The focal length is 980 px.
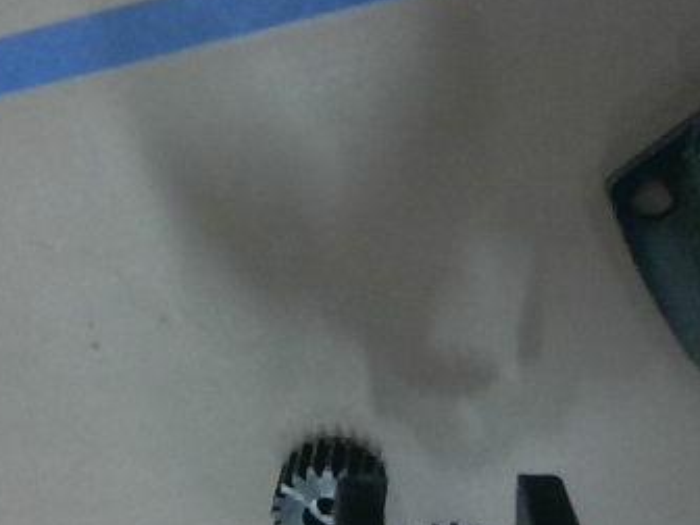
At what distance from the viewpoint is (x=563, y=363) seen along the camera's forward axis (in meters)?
0.186

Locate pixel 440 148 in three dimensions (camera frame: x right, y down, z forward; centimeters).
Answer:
(1.6, -2.0, 16.8)

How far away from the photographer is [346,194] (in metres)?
0.174

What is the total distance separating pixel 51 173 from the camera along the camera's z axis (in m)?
0.180

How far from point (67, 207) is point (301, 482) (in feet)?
0.227

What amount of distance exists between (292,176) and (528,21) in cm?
4.9

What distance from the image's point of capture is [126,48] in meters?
0.168

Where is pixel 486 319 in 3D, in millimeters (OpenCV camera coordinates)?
(26, 11, 183)

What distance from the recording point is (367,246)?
179mm

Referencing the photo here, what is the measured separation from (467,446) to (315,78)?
8.0 centimetres

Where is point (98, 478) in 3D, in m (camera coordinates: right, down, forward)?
(-0.052, 0.045, 0.208)

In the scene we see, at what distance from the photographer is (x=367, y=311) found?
185mm

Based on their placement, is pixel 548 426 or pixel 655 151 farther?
pixel 548 426

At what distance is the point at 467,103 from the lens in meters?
0.164

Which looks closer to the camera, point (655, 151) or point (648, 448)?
point (655, 151)

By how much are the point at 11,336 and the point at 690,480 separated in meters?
0.137

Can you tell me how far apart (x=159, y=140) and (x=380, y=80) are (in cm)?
4.2

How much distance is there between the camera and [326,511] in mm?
195

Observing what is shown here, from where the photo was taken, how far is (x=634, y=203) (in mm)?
168

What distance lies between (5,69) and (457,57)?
7.9 cm
